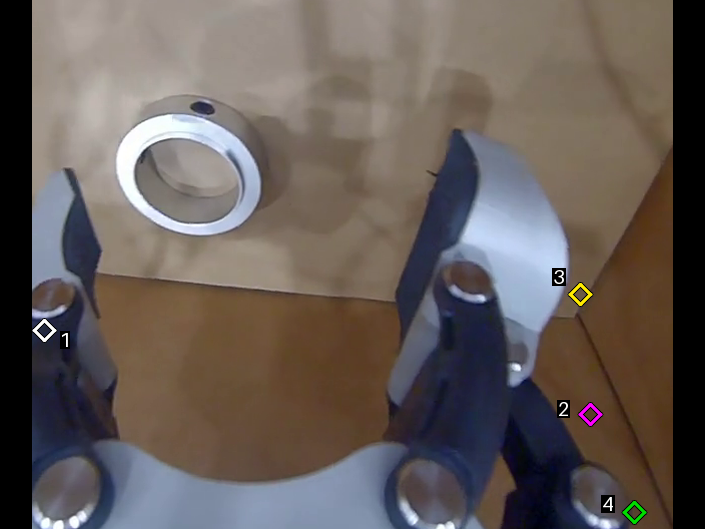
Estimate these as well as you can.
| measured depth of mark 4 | 16.9 centimeters |
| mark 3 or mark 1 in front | mark 1 |
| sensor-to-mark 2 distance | 19.0 centimeters |
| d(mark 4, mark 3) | 7.4 centimeters |
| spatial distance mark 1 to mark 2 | 17.9 centimeters |
